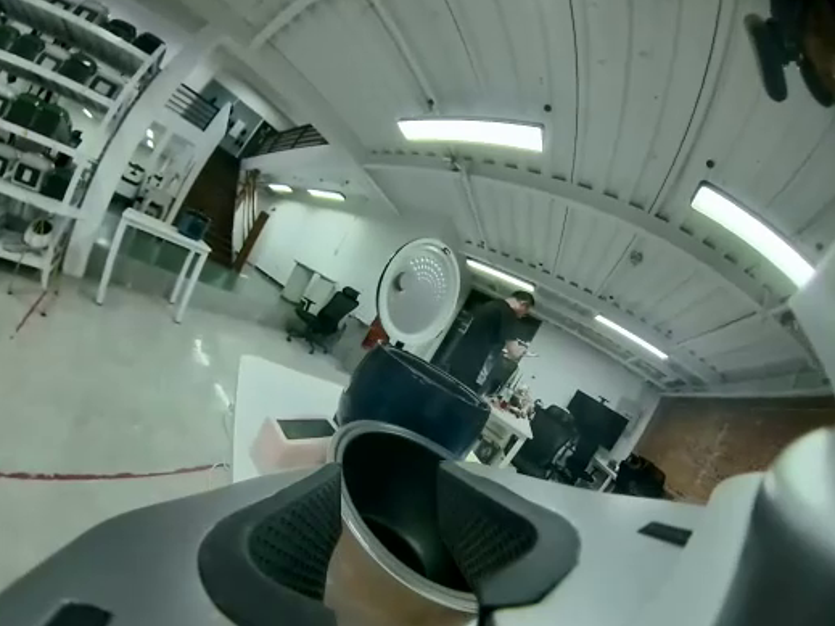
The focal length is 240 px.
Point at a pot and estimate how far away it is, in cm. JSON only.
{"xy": [393, 387], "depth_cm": 38.1}
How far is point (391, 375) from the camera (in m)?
0.388
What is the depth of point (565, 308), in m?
3.676
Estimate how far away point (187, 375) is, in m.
1.379
